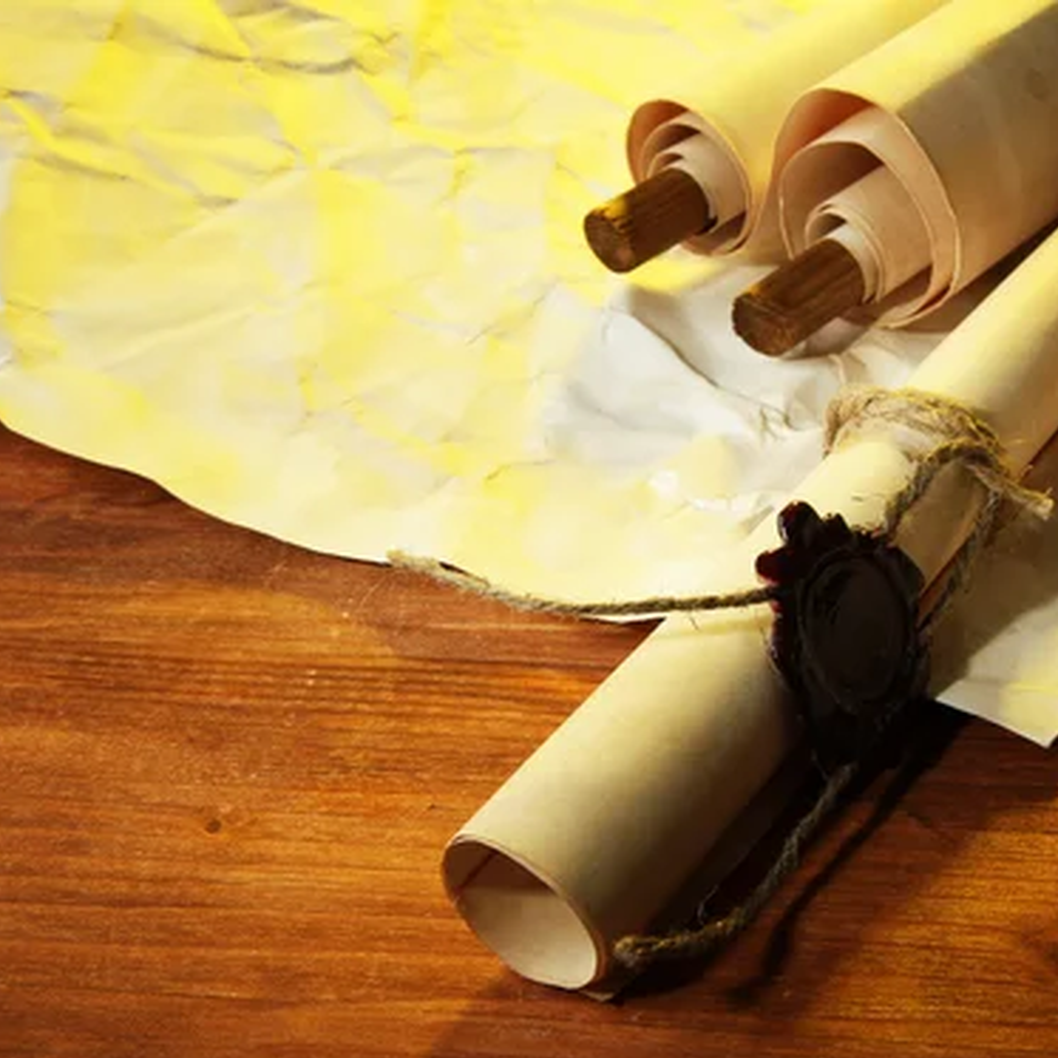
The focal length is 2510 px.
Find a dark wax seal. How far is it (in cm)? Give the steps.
Pixel: (843, 628)
Edges: (809, 506), (866, 747)
Size in the image = √((866 − 809)² + (747 − 506)²) = 248 px
True size ≈ 5.8 cm
Distance from the camera = focal length × true size / size in the image = 2510 × 5.8 / 248 = 58.7 cm
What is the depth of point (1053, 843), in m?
0.590
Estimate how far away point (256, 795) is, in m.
0.616
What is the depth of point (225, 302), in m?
0.801
